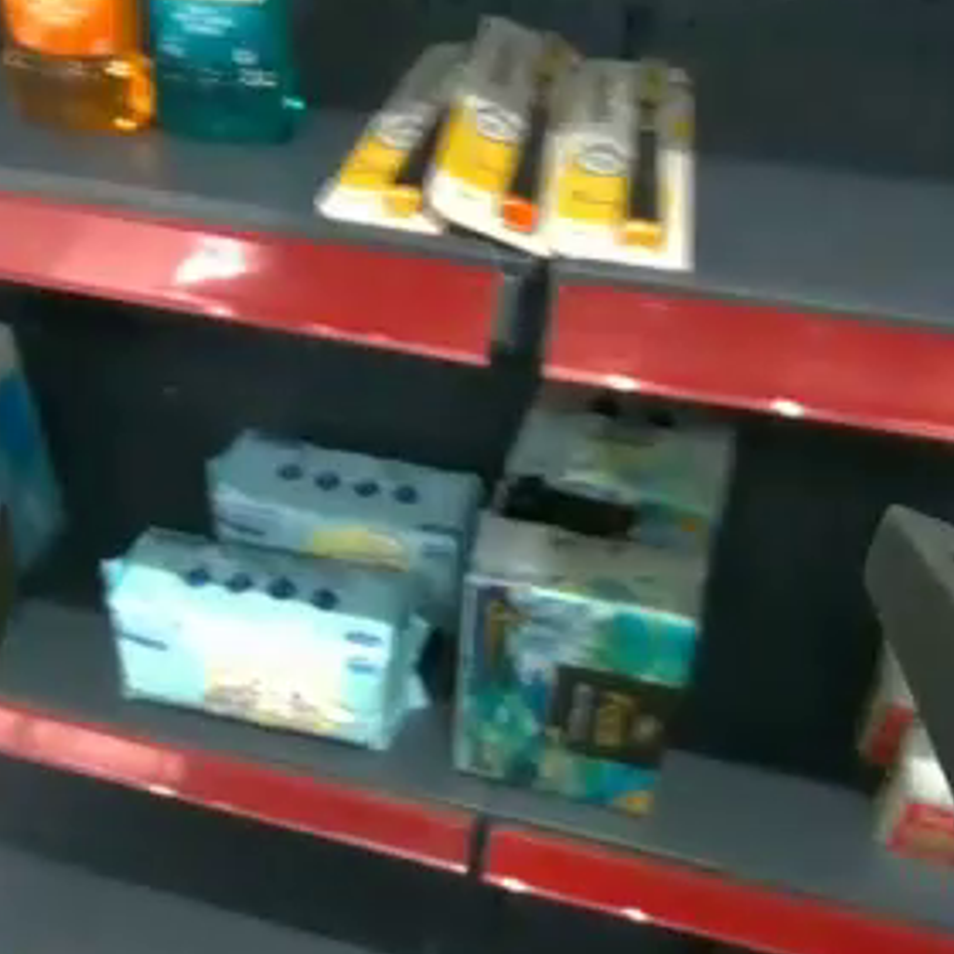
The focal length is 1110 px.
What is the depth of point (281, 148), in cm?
55.6
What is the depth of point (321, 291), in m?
0.490
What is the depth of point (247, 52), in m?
0.531
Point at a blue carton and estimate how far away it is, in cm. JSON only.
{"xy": [267, 635], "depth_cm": 73.9}
